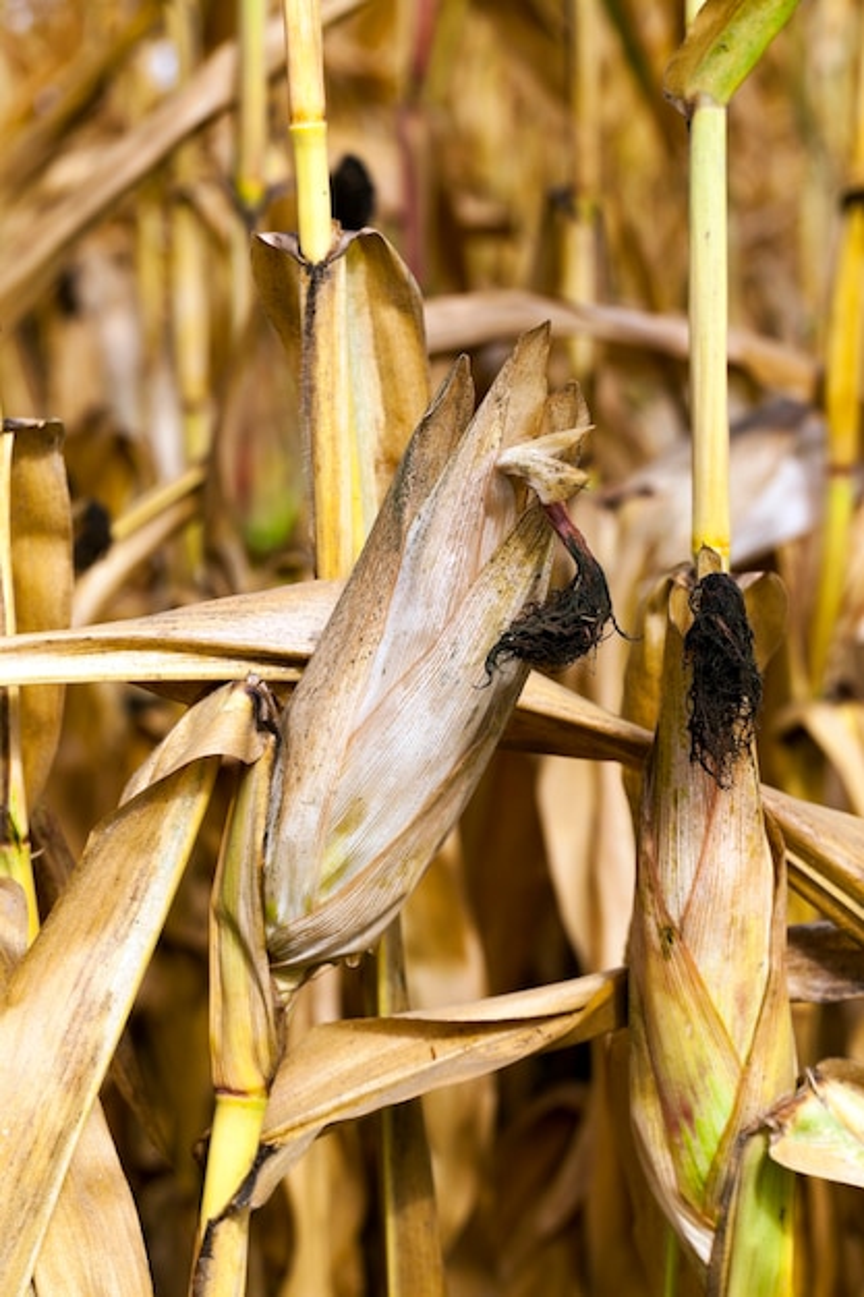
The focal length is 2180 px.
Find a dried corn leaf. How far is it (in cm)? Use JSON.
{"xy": [606, 326], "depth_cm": 125.8}
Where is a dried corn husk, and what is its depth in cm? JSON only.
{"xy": [705, 991], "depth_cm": 71.8}
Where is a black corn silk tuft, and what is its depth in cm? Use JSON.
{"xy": [722, 676], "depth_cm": 67.5}
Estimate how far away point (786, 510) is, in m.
1.244
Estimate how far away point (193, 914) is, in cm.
131.2
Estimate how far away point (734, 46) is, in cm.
73.2
